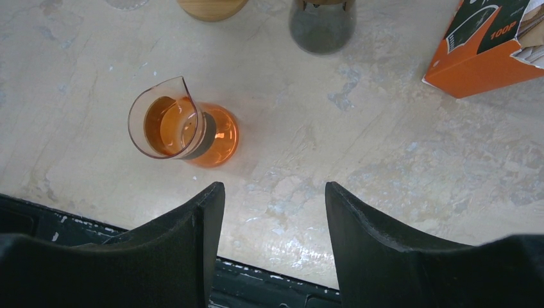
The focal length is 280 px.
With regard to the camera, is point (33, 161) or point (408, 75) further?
point (33, 161)

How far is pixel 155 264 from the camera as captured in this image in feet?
0.22

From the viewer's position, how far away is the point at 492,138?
352 millimetres

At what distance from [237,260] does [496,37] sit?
0.38 meters

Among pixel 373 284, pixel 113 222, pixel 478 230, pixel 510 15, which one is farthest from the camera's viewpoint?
pixel 113 222

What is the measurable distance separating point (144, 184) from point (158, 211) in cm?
4.4

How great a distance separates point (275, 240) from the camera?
14.89 inches

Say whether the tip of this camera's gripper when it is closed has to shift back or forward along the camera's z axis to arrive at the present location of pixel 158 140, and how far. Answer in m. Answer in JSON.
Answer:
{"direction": "forward", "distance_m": 0.133}

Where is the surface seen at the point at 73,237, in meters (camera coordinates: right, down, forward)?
(-0.301, 0.117, 0.407)

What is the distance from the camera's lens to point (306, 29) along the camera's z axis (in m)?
0.38

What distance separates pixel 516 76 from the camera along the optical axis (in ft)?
0.86

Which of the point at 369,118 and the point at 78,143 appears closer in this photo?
the point at 369,118

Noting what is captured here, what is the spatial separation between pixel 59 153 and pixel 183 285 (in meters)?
0.45

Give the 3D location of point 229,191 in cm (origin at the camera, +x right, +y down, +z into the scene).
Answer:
(-6.7, 4.6, 38.8)

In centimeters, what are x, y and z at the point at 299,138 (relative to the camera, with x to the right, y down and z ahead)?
(3.0, -2.7, 38.0)

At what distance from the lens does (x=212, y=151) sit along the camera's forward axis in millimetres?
333

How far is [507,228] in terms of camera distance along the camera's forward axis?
0.35 m

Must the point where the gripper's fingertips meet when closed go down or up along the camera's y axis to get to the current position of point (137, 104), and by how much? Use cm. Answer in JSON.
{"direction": "up", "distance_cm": 6.8}

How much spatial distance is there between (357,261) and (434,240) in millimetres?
27

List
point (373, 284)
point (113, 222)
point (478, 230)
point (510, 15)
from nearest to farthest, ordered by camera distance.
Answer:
point (373, 284), point (510, 15), point (478, 230), point (113, 222)

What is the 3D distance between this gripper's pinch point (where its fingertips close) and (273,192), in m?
0.23

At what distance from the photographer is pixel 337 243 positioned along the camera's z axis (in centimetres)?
12.1

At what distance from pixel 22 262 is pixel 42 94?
1.725 feet

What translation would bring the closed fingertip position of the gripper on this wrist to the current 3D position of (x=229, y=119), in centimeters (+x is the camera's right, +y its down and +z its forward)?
(-6.1, -6.7, 21.9)

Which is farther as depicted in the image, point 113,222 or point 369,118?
point 113,222

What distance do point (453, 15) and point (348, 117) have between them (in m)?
0.19

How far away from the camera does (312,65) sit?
1.254ft
